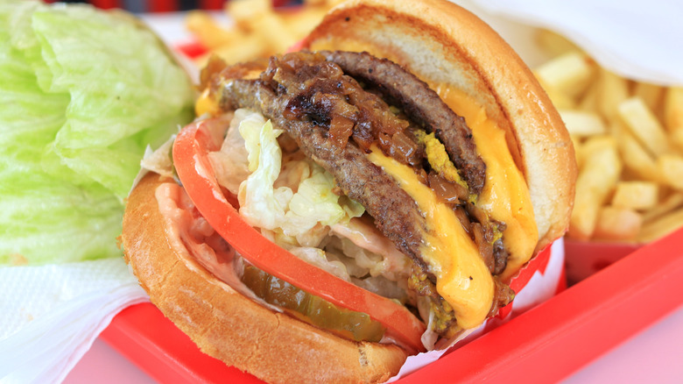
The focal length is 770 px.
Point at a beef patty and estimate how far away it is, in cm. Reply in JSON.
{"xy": [361, 123], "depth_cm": 21.2}
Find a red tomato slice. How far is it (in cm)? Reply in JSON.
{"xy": [273, 253], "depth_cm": 20.8}
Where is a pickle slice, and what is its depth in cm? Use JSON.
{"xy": [312, 307], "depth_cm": 20.8}
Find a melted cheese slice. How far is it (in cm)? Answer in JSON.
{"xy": [499, 181], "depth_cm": 21.2}
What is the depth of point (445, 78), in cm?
22.9
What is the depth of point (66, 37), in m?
0.262
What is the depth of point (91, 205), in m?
0.261
